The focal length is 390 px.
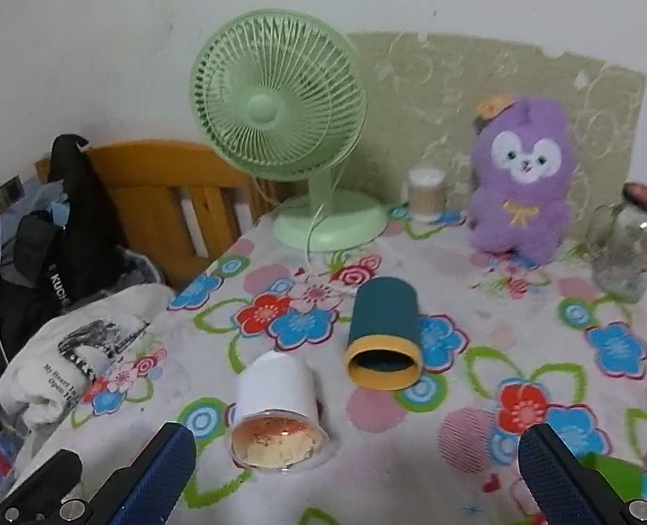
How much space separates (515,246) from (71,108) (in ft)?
3.648

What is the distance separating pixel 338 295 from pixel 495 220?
0.226 meters

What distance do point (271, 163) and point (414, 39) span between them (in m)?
0.278

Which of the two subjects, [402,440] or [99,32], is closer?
[402,440]

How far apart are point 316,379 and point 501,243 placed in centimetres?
30.3

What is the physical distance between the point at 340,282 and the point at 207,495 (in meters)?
0.290

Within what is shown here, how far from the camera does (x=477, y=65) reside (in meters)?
0.461

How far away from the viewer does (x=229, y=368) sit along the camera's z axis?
0.374 m

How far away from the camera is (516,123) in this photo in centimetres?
43.8

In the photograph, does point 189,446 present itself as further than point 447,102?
No

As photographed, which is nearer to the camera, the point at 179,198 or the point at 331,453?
the point at 331,453

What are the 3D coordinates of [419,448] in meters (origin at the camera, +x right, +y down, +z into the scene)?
(0.075, 0.148, 0.276)

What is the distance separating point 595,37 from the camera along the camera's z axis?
1.161 feet

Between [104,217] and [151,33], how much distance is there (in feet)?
1.566

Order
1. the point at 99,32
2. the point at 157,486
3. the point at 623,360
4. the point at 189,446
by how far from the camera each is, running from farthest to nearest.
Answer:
the point at 99,32 → the point at 623,360 → the point at 189,446 → the point at 157,486

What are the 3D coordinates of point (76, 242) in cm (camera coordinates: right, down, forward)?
(-60.4, -7.0, 80.5)

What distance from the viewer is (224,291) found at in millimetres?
484

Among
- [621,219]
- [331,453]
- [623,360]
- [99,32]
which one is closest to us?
[331,453]

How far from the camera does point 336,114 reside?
1.318 ft

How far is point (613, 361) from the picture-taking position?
0.312 metres

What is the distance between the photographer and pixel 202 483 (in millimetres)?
269

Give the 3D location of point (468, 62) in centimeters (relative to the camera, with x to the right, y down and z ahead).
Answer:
(19.3, -28.9, 46.5)

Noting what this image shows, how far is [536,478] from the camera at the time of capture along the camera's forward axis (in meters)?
0.084
